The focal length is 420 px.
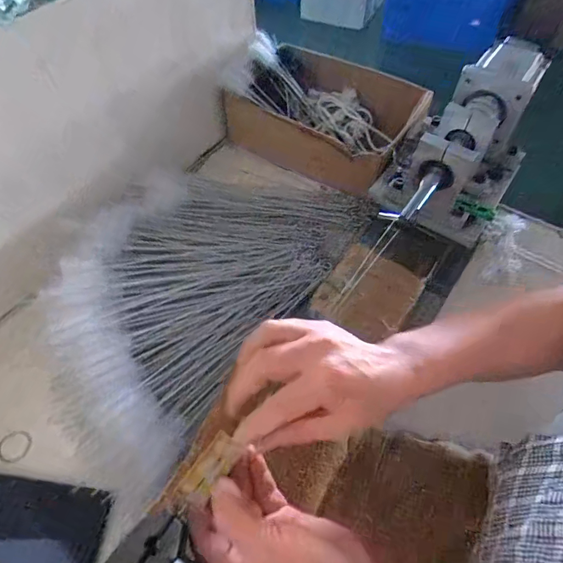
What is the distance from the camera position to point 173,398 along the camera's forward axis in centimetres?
41.1

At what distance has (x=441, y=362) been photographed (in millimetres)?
316

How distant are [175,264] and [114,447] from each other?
0.214 m

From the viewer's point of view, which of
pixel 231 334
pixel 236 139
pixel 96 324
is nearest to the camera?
pixel 96 324

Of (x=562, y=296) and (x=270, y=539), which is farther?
(x=562, y=296)

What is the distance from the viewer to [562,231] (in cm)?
58.5

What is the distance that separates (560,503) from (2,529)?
0.467 meters

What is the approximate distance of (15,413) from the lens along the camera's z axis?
46.1cm

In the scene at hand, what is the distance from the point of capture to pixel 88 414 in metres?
0.378

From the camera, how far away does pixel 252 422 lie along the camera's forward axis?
27.7 cm

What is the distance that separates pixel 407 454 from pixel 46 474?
368mm

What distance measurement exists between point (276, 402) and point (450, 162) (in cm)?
38.2

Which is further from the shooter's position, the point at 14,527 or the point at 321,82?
the point at 321,82

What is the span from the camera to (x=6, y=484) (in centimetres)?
41.8

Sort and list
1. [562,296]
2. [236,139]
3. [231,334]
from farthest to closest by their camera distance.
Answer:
[236,139], [231,334], [562,296]

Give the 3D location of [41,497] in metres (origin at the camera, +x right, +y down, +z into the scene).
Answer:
(-0.236, 0.212, 0.412)

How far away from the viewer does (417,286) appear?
50.8 centimetres

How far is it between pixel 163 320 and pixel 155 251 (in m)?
0.104

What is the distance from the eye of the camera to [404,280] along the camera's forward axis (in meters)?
0.508

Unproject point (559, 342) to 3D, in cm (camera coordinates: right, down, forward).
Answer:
(24.2, 5.3, 36.1)

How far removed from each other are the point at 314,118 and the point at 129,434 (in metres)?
0.524

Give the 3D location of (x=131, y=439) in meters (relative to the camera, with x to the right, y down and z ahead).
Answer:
(-0.137, 0.143, 0.380)

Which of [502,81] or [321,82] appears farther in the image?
[321,82]
